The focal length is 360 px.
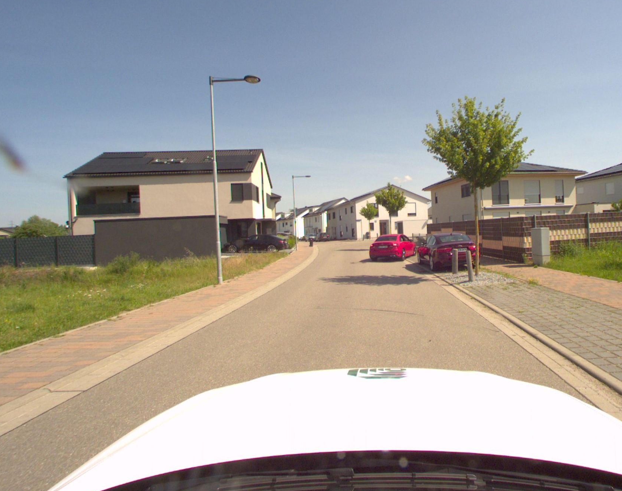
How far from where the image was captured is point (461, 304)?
7164mm

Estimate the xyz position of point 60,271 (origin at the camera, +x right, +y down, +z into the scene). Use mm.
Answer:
(-16190, 1605, 27266)

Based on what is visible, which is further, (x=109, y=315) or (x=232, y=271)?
(x=232, y=271)

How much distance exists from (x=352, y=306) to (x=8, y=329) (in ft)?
18.7

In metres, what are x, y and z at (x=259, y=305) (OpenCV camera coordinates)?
(-1.04, 1.28, 8.18)

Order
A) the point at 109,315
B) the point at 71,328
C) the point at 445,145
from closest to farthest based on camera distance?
the point at 71,328, the point at 109,315, the point at 445,145

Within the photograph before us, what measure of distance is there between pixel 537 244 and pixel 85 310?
1329cm

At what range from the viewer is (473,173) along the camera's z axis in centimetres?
1002

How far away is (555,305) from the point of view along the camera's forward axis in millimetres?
6052

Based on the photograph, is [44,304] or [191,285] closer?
[44,304]

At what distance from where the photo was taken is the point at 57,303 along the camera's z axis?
365 inches

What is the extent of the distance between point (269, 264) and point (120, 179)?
1755 centimetres

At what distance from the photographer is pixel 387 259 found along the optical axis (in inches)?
770

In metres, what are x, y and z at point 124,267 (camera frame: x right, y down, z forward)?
(-11.63, 1.35, 25.58)

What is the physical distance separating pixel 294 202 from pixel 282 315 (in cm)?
2532

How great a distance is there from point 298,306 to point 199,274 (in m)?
6.38

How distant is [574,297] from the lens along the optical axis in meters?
6.57

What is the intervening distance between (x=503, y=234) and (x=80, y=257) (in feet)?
90.4

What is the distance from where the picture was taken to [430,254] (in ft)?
44.6

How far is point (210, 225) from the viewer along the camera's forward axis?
1083 inches

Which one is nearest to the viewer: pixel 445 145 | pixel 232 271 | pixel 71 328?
pixel 71 328

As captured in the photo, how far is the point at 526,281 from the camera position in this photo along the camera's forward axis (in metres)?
8.87

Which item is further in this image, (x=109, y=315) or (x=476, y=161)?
(x=476, y=161)
